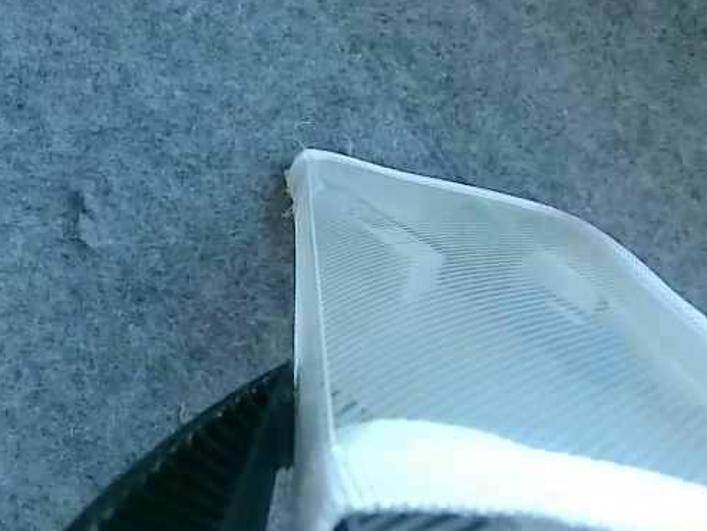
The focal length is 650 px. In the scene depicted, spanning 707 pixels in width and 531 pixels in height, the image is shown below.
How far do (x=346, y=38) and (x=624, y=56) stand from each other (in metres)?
0.130

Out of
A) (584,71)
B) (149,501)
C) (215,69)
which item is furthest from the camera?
(584,71)

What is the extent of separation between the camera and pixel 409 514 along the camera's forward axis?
0.091 meters

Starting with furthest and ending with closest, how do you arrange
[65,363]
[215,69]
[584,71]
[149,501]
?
[584,71] → [215,69] → [65,363] → [149,501]

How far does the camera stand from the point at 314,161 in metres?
0.278

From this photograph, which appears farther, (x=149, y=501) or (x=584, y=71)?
(x=584, y=71)

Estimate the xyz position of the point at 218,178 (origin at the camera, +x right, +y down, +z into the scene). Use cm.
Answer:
(-5.8, -3.8, 27.9)

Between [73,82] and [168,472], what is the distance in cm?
22.8

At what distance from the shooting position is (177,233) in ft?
0.897

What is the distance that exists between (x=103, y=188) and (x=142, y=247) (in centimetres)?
3.0

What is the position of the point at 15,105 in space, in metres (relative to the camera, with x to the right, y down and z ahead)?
(-0.143, -0.068, 0.270)

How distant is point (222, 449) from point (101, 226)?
7.40 inches

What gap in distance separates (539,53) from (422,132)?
6.7cm

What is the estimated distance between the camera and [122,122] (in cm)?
27.6

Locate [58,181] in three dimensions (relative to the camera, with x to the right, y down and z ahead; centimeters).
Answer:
(-12.4, -3.5, 26.9)

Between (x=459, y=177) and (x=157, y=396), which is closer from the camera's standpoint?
(x=157, y=396)

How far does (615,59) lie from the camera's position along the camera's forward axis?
0.313m

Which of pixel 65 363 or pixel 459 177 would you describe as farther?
pixel 459 177

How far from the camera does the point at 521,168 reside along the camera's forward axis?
0.299 m

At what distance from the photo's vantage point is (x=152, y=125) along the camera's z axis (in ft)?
0.912

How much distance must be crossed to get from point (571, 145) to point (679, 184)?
5.3 centimetres

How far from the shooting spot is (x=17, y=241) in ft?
0.863

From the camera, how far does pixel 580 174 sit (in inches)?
11.91
